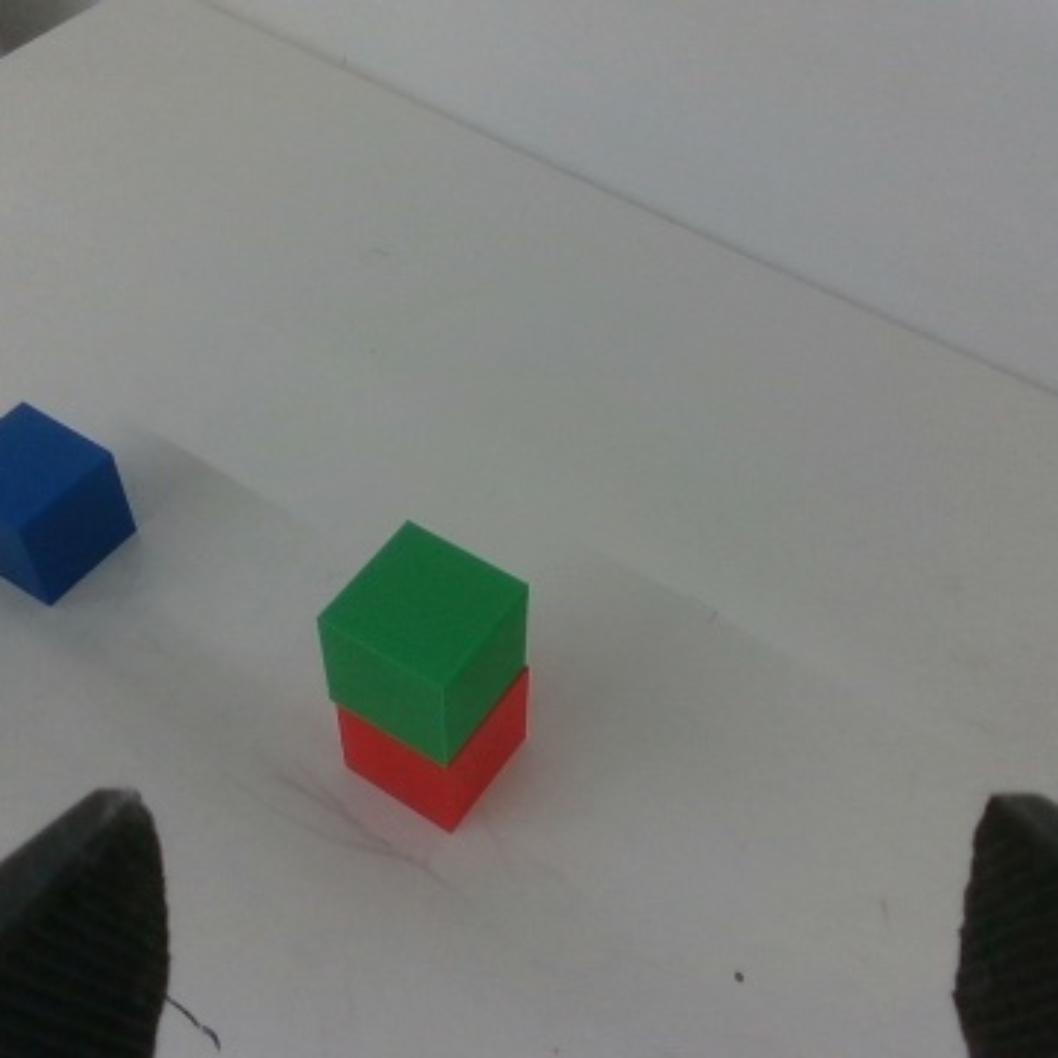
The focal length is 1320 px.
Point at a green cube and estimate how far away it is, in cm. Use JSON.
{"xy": [424, 621], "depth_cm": 42.4}
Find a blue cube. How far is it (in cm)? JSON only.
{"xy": [24, 486], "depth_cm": 51.4}
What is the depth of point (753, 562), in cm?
57.0
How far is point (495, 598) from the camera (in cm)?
42.9
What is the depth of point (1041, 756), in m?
0.513
